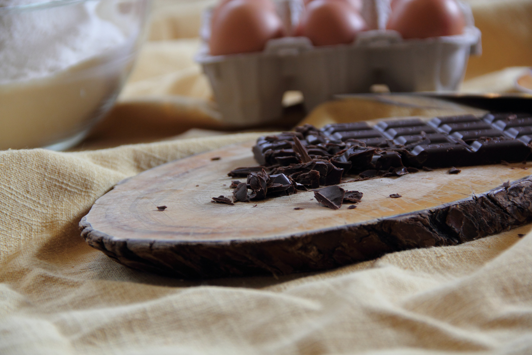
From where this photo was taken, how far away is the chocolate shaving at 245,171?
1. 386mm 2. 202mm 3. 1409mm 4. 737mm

1

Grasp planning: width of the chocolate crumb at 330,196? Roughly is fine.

11mm.

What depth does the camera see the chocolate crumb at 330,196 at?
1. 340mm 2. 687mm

1

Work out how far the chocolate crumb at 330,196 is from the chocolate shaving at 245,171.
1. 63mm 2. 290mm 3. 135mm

1

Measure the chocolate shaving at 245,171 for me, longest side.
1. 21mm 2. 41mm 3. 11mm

1

